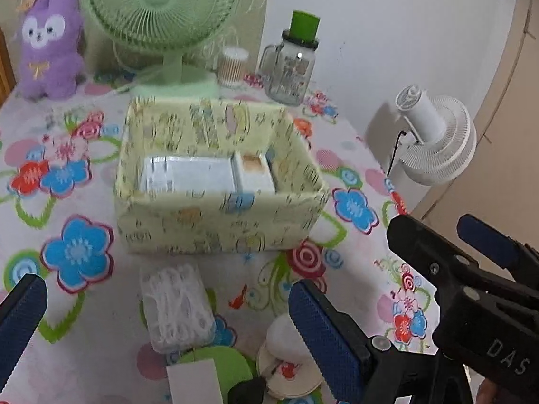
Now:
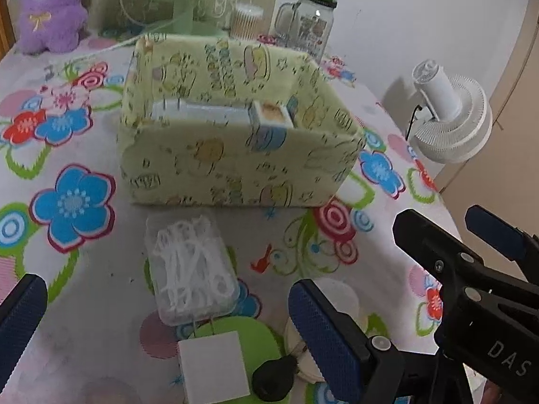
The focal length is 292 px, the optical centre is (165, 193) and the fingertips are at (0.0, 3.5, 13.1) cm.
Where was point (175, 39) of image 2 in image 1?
[163, 101]
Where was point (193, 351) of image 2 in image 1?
[178, 374]
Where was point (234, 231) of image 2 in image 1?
[214, 274]
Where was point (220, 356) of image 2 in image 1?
[200, 378]
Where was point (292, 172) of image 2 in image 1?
[262, 226]
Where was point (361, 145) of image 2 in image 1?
[325, 198]
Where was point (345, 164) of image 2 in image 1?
[311, 215]
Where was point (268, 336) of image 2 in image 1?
[241, 361]
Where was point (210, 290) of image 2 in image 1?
[193, 325]
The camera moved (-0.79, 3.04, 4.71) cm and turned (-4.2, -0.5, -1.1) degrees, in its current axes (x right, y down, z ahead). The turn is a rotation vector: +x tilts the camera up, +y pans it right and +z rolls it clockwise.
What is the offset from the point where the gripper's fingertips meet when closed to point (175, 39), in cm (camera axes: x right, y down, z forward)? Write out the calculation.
In image 1: (163, 101)
Lens distortion: too large to triangulate
Depth ≈ 27.8 cm
Right of the camera ≈ 1.0 cm
Down from the camera ≈ -16.2 cm
From the fingertips = (right, down, depth) − fingertips = (1.0, -16.2, 27.8) − (0.0, 3.5, 13.1) = (1.0, -19.7, 14.7) cm
If I closed now, would that point be between the fingertips? no
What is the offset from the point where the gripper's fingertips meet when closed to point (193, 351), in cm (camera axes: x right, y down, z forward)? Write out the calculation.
In image 1: (178, 374)
Lens distortion: too large to triangulate
Depth ≈ 16.2 cm
Right of the camera ≈ 1.7 cm
Down from the camera ≈ 9.8 cm
From the fingertips = (right, down, depth) − fingertips = (1.7, 9.8, 16.2) − (0.0, 3.5, 13.1) = (1.7, 6.3, 3.1) cm
If I closed now, would that point be between the fingertips? no
